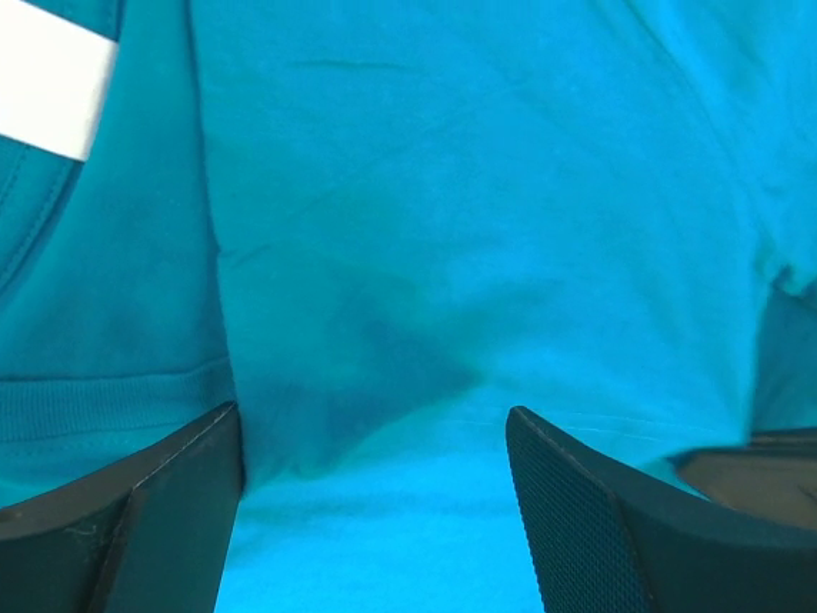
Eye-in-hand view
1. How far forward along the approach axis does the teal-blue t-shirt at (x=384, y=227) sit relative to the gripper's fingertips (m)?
0.04 m
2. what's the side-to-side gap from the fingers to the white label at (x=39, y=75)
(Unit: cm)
Left: 7 cm
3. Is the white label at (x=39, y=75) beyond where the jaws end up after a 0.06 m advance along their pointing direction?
No
